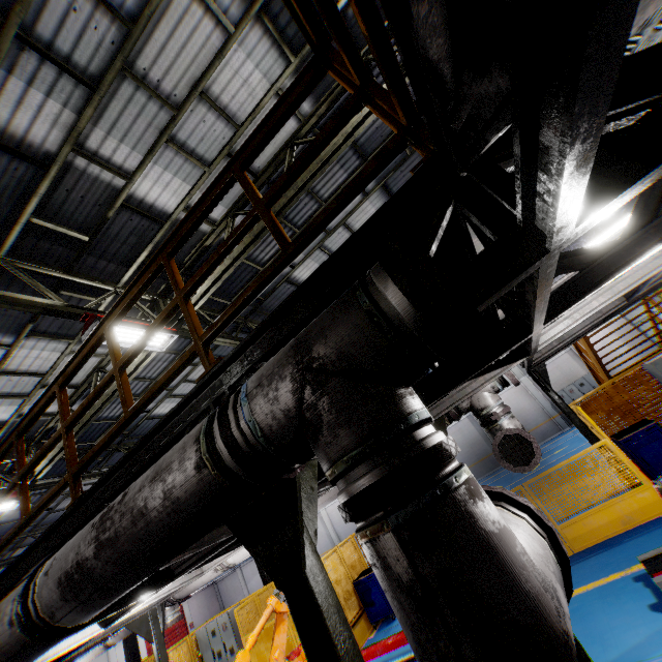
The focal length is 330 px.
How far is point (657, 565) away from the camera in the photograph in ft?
15.3

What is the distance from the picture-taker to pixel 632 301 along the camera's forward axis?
7531 millimetres

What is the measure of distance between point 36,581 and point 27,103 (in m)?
5.65

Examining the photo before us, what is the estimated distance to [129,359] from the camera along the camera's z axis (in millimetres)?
2959

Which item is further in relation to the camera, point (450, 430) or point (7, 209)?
point (450, 430)

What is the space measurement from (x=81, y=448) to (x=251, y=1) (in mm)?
13708

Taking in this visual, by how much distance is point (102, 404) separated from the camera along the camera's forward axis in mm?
8461

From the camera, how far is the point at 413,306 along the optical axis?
1.13 m

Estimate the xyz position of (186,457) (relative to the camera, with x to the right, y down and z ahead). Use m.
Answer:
(-0.69, 0.61, 1.58)

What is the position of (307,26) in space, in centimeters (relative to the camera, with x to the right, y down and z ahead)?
(-15, -194, 211)

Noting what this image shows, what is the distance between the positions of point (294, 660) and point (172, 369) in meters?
7.74

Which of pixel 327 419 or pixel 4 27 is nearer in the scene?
pixel 327 419

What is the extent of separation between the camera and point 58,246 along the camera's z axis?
19.9 feet

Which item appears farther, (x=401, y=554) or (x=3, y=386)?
(x=3, y=386)

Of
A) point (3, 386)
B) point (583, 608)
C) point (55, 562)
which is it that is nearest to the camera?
point (55, 562)

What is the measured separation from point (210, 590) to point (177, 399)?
107ft

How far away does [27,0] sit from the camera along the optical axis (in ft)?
12.3

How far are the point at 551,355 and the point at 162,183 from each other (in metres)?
9.36

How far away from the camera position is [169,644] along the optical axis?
28469 mm

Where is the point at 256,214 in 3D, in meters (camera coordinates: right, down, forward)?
(-0.55, -0.85, 2.42)

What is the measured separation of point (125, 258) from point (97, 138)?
7.91 feet

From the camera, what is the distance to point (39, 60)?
165 inches

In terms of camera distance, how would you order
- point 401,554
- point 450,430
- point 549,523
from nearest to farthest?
1. point 401,554
2. point 549,523
3. point 450,430
